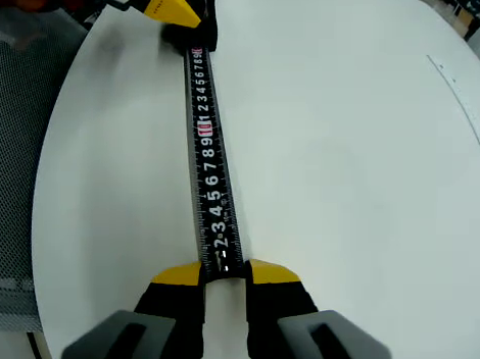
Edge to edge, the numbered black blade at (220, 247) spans 2.3 centimeters.
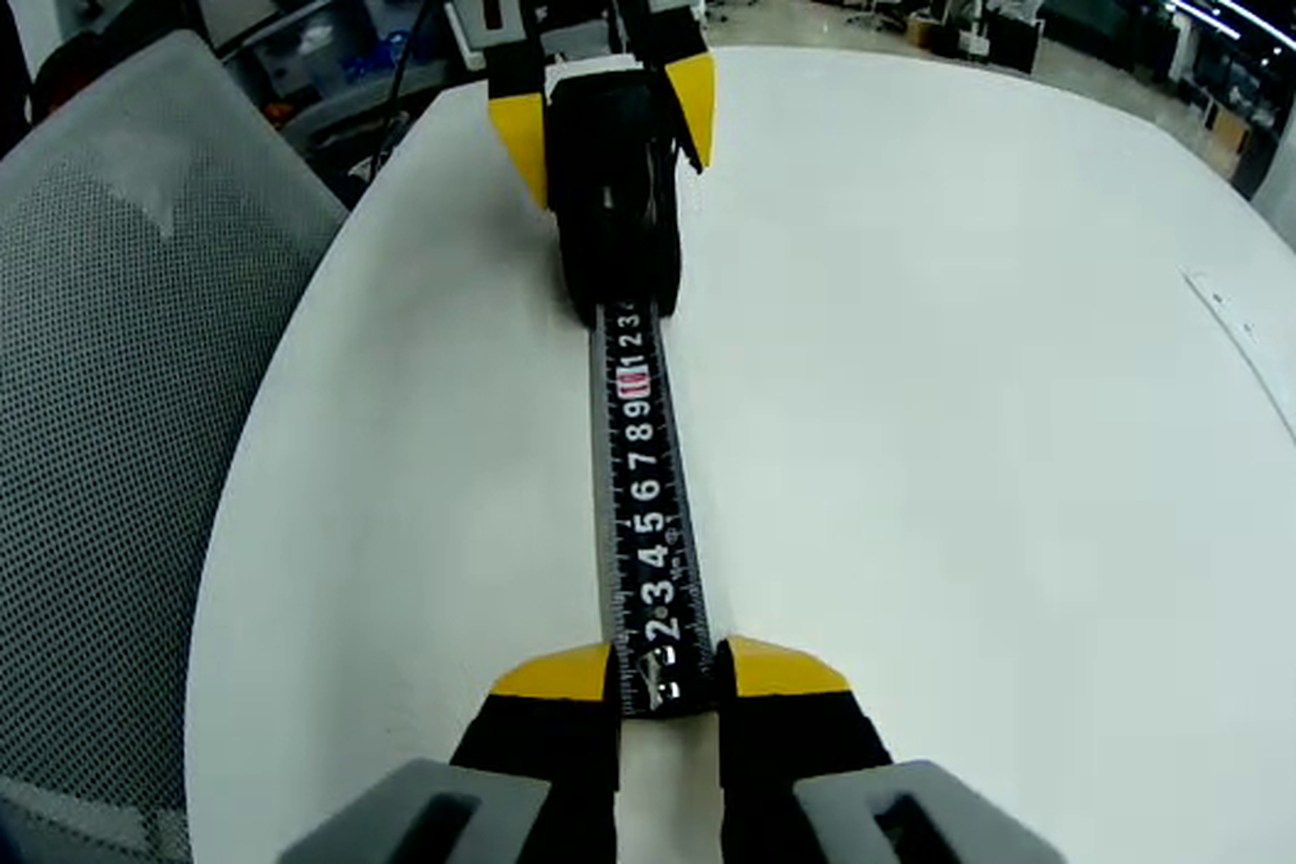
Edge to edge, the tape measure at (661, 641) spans 2.3 centimeters.
